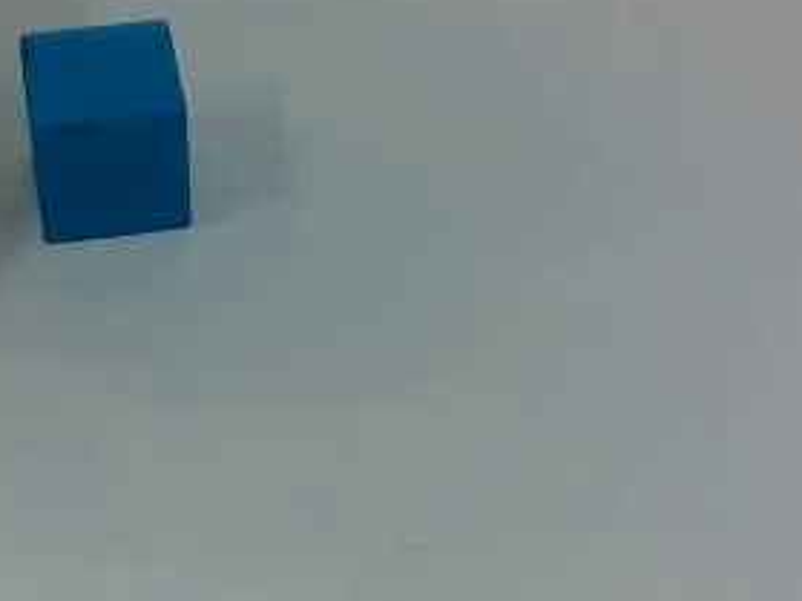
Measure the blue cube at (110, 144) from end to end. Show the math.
True size: about 6.8 cm
Endpoints: (97, 26), (121, 235)
Size in the image = sqrt((121 - 97)^2 + (235 - 26)^2) = 210 px
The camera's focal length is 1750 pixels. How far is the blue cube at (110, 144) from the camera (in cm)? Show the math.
Distance from the camera = focal length * true size / size in the image = 1750 * 6.8 / 210 = 56.7 cm
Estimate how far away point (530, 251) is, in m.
0.569
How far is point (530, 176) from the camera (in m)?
0.593
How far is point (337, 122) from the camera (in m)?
0.616
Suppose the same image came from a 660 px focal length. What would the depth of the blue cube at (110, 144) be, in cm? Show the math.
Distance from the camera = focal length * true size / size in the image = 660 * 6.8 / 210 = 21.4 cm
